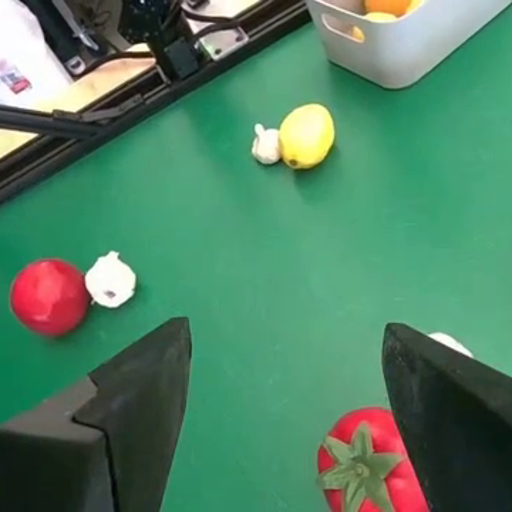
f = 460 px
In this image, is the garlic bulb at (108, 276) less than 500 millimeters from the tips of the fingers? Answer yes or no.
Yes.
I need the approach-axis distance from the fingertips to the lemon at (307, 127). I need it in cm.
33.3 centimeters.
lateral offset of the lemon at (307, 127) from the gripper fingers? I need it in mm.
43 millimeters right.
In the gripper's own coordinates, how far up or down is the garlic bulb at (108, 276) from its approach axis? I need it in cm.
10.3 centimeters down.
